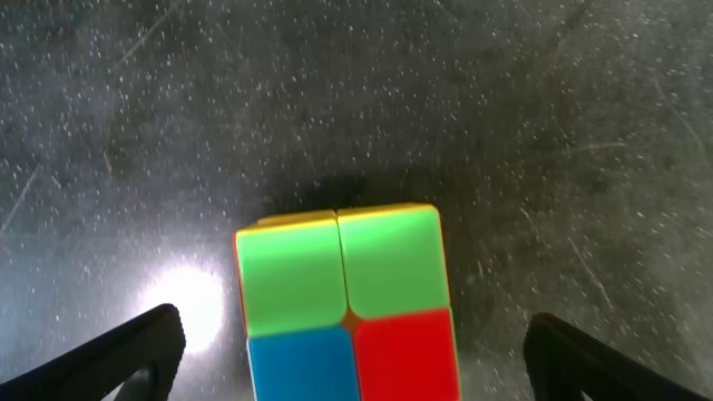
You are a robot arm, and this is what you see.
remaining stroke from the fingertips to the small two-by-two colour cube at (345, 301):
5 millimeters.
